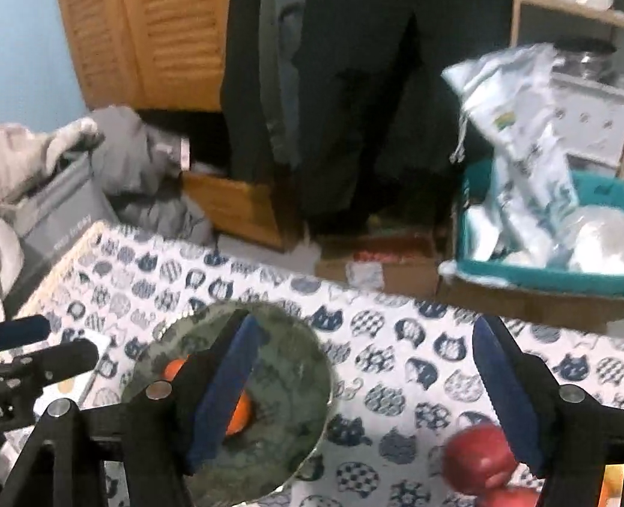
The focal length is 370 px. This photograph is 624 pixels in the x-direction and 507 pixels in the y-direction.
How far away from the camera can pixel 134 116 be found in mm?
852

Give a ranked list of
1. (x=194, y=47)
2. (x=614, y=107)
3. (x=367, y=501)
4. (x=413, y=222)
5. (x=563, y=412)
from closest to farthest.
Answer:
1. (x=563, y=412)
2. (x=367, y=501)
3. (x=614, y=107)
4. (x=194, y=47)
5. (x=413, y=222)

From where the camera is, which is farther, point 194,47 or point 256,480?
point 194,47

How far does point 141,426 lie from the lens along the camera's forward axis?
0.07 meters

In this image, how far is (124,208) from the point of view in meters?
0.89

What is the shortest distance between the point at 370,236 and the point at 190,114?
2.158 feet

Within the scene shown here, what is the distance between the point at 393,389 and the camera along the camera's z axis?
0.35 m

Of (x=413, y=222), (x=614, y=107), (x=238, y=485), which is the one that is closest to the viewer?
(x=238, y=485)

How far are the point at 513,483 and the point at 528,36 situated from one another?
0.94 m

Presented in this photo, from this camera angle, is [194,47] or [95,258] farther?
[194,47]

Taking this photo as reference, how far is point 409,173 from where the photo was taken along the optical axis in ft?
2.14

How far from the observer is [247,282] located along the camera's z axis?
19.50 inches

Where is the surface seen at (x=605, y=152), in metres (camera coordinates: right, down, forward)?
(0.594, -0.198, 0.560)

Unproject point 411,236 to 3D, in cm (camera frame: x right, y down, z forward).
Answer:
(23.3, -3.9, 84.7)

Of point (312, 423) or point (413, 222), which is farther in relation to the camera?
point (413, 222)

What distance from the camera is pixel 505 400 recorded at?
0.266 feet

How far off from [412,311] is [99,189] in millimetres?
620

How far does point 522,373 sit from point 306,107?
0.55m

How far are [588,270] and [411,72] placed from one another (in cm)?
43.0

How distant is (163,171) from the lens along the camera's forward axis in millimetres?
919

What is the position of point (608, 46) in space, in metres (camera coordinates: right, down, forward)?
(0.655, -0.461, 0.533)

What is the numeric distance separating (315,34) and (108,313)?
0.53 metres

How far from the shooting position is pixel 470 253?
0.56 meters
